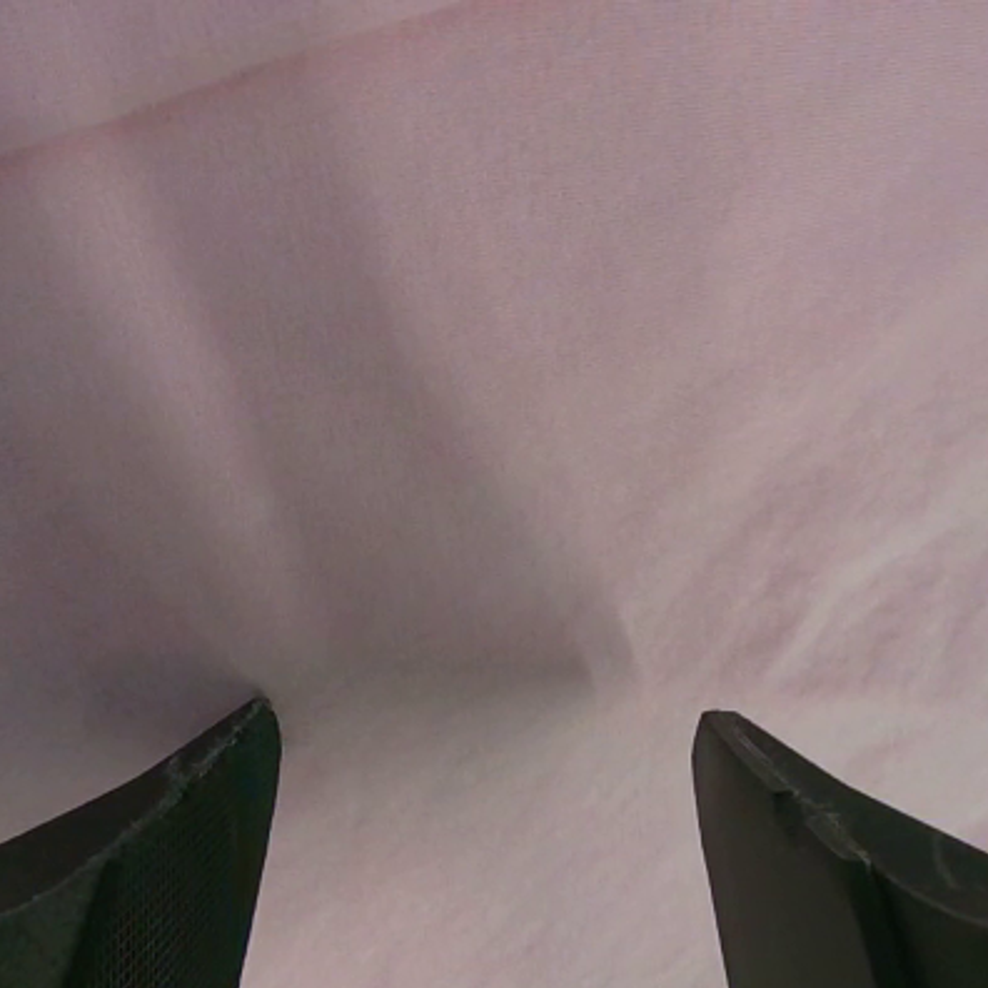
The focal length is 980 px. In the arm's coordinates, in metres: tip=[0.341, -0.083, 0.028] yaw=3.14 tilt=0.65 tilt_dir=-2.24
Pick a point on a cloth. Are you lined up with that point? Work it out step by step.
Cloth: pixel (502, 385)
Going straight down, the gripper lands at: (451, 681)
Offset right in the image ≈ 0.009 m
Offset up in the image ≈ 0.048 m
Image right, in the arm's axes = (cos(yaw), sin(yaw)) = (cos(3.14), sin(3.14)) = (-1.000, 0.002)
Image up, in the arm's axes = (-sin(yaw), cos(yaw)) = (-0.002, -1.000)
Move = offset right × image right + offset up × image up = 0.009 × (-1.000, 0.002) + 0.048 × (-0.002, -1.000) = (-0.009, -0.048) m
New position = tip + move = (0.341, -0.083) + (-0.009, -0.048) = (0.332, -0.131) m
Distance to move = √((-0.009)² + (-0.048)²) = 0.049 m
Lined up (within 0.02 m)? 0.049 ≥ 0.02, so no
